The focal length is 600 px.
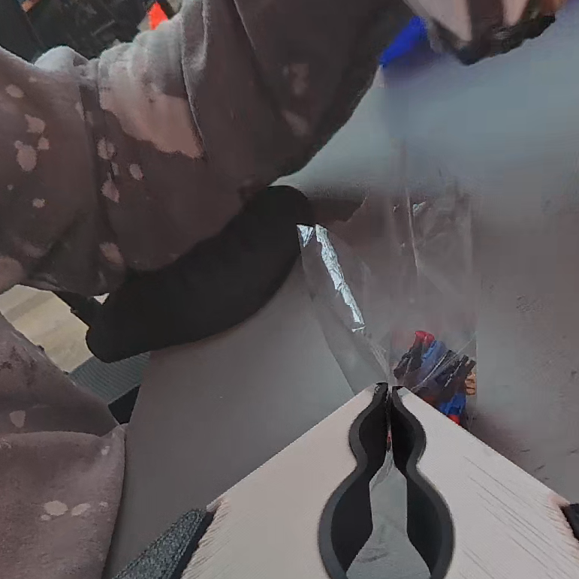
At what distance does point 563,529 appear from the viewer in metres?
0.08

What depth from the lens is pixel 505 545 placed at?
0.254ft

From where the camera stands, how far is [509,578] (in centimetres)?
7.1

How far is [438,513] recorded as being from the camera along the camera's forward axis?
8.8 centimetres
